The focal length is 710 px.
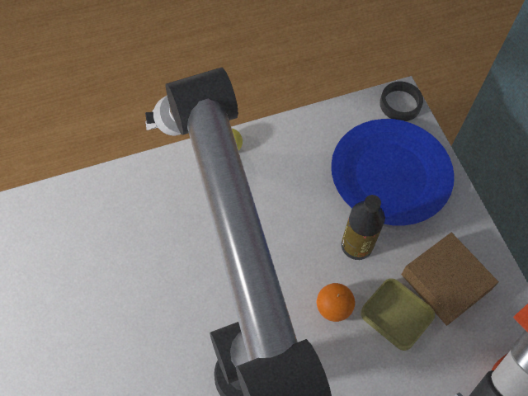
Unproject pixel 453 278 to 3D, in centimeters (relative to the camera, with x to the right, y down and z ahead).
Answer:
(36.6, 15.6, 136.8)

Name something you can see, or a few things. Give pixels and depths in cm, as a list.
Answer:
- bottle (363, 228): 130.9 cm
- tray (398, 313): 137.7 cm

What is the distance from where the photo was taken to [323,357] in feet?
4.379

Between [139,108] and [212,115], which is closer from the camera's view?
[212,115]

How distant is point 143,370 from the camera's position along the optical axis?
4.305 ft

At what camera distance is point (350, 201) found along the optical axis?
1.469 metres

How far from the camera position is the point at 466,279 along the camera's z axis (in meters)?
1.368

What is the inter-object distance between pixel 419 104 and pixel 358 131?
0.159m

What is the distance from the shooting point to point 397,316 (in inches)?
54.10

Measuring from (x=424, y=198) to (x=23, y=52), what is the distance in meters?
1.664

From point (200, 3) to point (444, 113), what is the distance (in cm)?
99.1

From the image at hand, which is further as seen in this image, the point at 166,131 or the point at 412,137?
the point at 412,137

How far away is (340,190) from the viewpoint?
1479 millimetres

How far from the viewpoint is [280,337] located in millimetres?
890

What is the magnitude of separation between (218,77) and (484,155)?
41.59 inches

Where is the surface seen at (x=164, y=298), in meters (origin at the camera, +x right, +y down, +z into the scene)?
(-0.194, 0.196, 1.379)

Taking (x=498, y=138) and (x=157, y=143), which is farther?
(x=157, y=143)

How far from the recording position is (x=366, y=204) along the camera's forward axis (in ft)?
4.180
